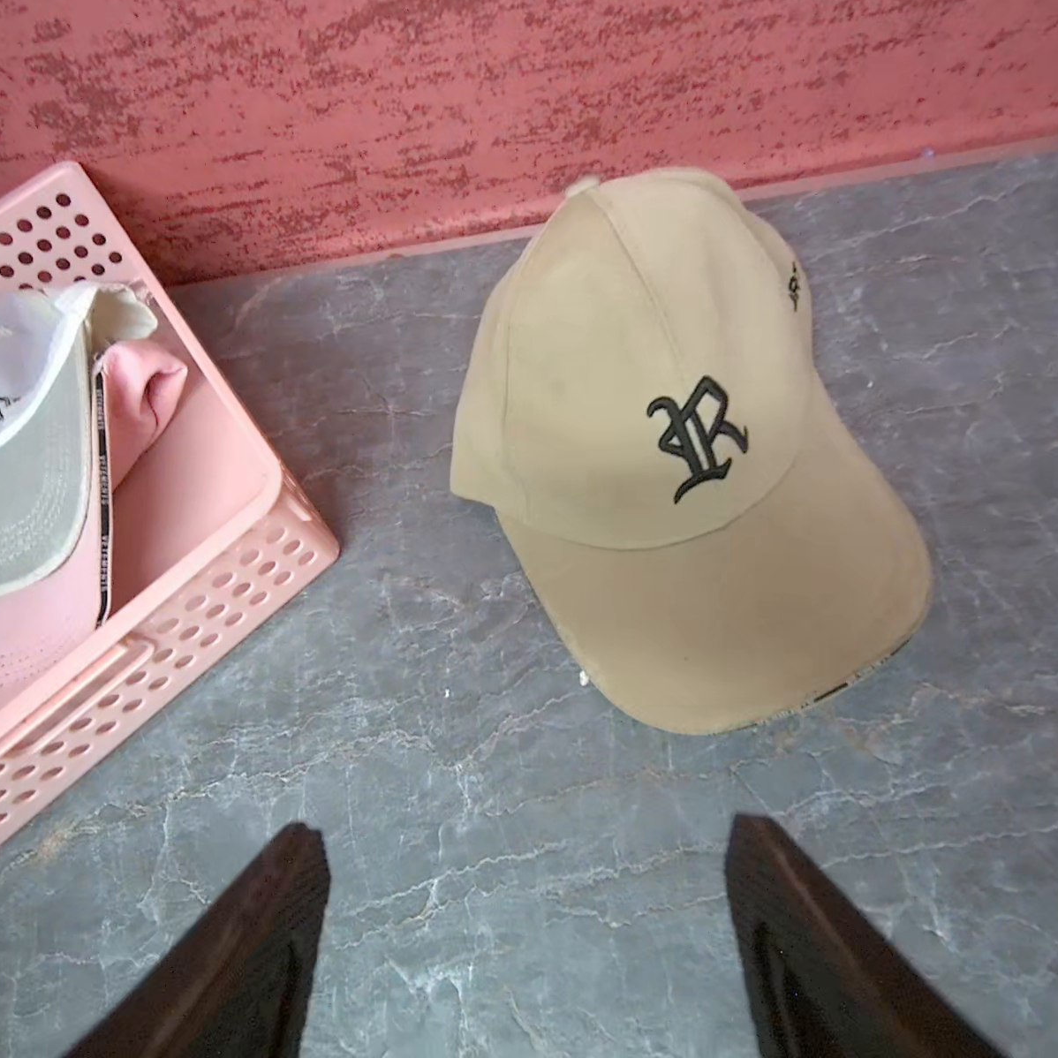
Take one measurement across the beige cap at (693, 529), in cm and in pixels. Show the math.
Actual size ~ 21.0 cm
Endpoints: (554, 215), (776, 714)
Size in the image = sqrt((776 - 554)**2 + (714 - 215)**2) = 546 px
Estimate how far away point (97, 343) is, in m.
0.348
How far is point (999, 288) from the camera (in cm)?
32.3
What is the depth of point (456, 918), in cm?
24.8
